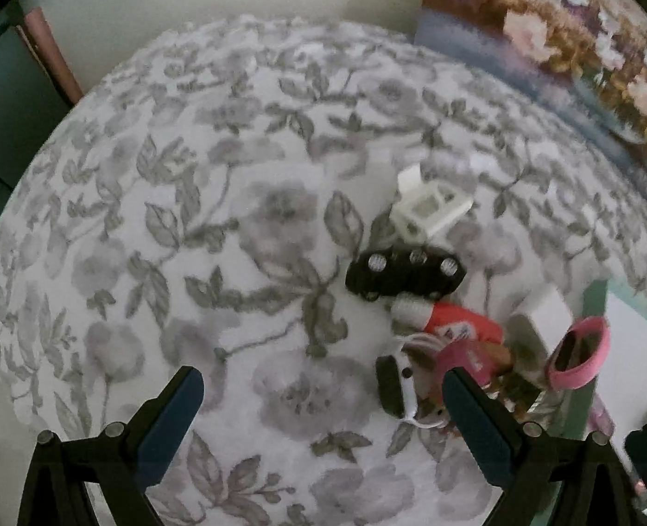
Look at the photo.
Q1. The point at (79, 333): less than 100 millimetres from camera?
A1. no

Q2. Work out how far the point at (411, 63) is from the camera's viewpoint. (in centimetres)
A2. 28.3 centimetres

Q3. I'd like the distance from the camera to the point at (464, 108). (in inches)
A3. 9.9 inches

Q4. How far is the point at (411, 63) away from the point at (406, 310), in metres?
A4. 0.311 metres

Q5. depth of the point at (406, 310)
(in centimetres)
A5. 16.4 centimetres

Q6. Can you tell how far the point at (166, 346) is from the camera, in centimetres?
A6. 16.7 centimetres

